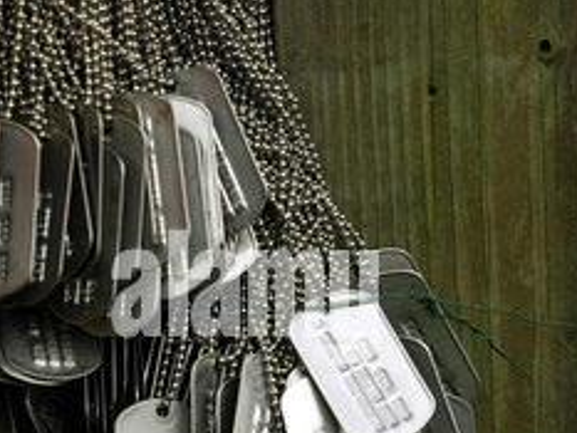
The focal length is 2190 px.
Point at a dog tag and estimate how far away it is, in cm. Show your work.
Pixel: (50, 218)
Opposite edges: (35, 305), (63, 132)
Size in the image = sqrt((63 - 35)**2 + (305 - 132)**2) = 175 px
True size ~ 4.9 cm
Distance from the camera = focal length * true size / size in the image = 2190 * 4.9 / 175 = 61.3 cm
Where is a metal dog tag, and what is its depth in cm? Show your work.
Pixel: (100, 275)
Opposite edges: (85, 327), (117, 154)
Size in the image = sqrt((117 - 85)**2 + (327 - 154)**2) = 176 px
True size ~ 4.9 cm
Distance from the camera = focal length * true size / size in the image = 2190 * 4.9 / 176 = 61.0 cm
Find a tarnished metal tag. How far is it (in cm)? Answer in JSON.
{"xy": [8, 221], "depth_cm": 60.6}
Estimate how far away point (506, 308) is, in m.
0.676
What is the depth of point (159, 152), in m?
0.618
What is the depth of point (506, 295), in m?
0.675
